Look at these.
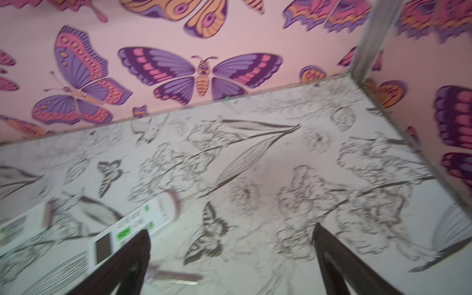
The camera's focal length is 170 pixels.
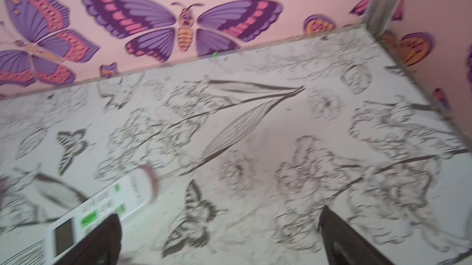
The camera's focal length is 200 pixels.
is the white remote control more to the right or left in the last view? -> Left
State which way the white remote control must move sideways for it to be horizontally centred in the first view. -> Right
